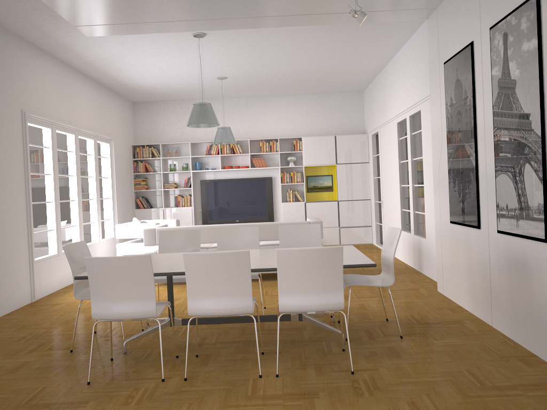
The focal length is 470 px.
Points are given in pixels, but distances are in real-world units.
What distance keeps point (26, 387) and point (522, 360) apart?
3628mm

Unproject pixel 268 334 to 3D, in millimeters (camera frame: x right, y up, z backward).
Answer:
(-47, -1294, -4395)

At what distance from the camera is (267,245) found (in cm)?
690

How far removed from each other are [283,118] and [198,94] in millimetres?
2016

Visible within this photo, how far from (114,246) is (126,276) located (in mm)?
6346

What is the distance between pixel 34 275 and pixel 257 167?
217 inches

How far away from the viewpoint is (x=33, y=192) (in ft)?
21.2

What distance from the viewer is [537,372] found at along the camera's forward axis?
3.26 meters

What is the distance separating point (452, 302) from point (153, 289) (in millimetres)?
3410

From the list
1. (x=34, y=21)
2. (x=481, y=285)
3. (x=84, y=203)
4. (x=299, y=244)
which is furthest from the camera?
(x=84, y=203)

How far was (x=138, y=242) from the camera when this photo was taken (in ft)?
27.8

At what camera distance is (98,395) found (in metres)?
3.22

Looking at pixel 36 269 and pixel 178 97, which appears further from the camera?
pixel 178 97

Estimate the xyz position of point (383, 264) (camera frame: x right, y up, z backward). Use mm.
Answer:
(1057, -666, -4538)

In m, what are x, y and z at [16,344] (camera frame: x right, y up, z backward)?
(-2.41, -1.40, -4.43)

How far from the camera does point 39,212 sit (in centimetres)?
662

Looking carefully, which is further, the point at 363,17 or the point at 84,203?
the point at 84,203

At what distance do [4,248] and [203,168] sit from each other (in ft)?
18.7

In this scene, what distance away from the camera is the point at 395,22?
6353 millimetres

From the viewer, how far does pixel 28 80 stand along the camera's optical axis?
6.37 metres

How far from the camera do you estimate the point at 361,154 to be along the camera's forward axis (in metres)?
10.6

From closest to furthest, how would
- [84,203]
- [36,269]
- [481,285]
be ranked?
[481,285], [36,269], [84,203]

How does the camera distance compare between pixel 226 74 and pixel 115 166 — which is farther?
pixel 115 166
